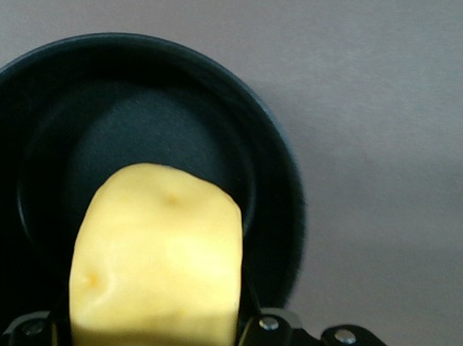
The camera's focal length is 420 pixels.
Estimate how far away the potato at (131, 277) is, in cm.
12.6
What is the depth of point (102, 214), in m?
0.129
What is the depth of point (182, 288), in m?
0.120
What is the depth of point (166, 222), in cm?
12.6
